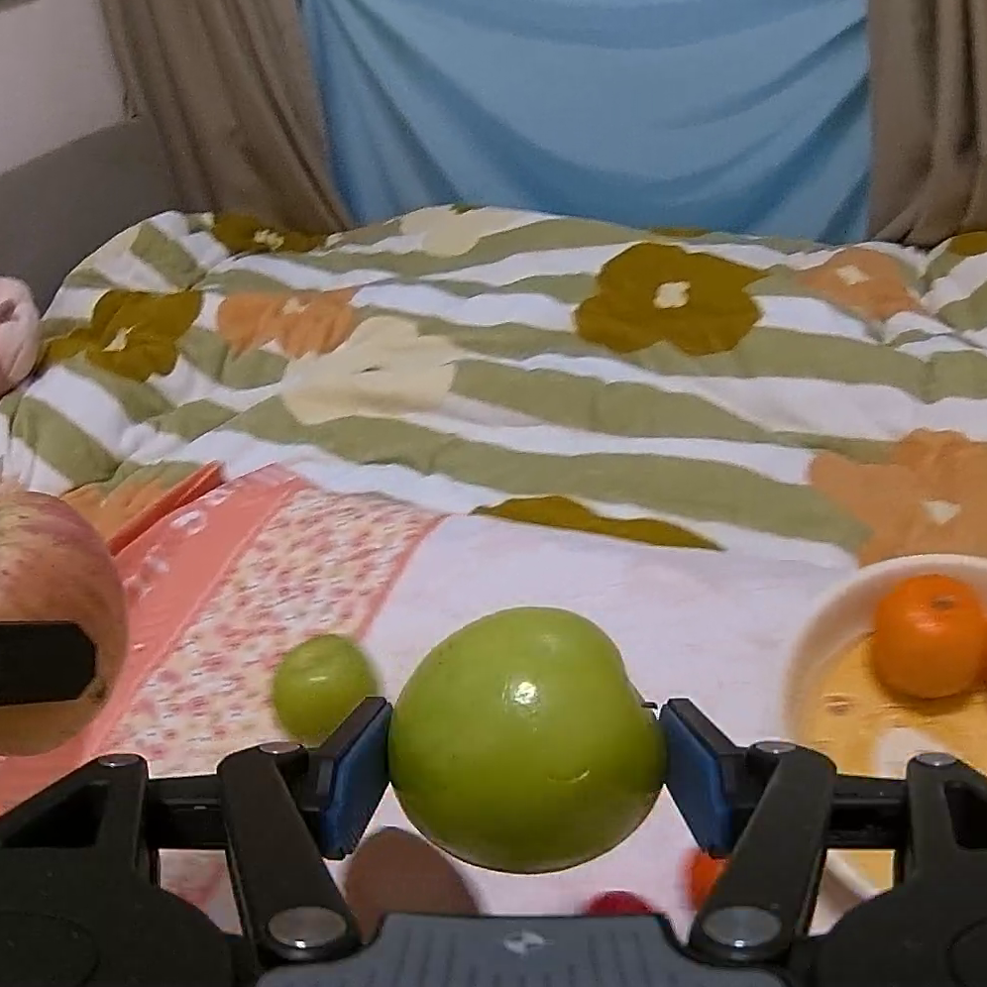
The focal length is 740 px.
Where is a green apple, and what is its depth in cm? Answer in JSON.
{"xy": [523, 739], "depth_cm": 11.4}
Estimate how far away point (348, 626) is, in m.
0.39
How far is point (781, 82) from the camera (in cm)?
115.9
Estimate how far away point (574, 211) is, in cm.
145.5
